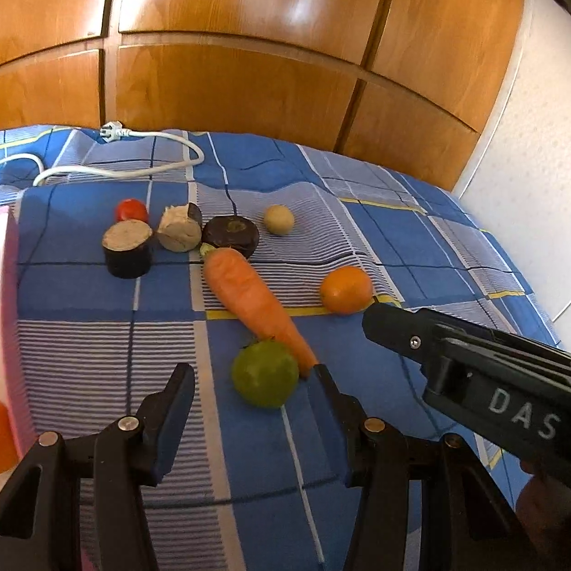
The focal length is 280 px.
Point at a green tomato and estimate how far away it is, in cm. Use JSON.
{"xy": [264, 369], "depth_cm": 12.5}
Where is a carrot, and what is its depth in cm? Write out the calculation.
Pixel: (230, 277)
Endpoints: (244, 324), (277, 299)
Apparent size = sqrt((277 - 244)^2 + (324 - 299)^2) = 41 px
True size ≈ 2.3 cm
Distance = focal length * true size / apparent size = 280 * 2.3 / 41 = 15.7 cm
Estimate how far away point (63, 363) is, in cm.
12.8
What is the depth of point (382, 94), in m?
0.346
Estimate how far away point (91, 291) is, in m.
0.164
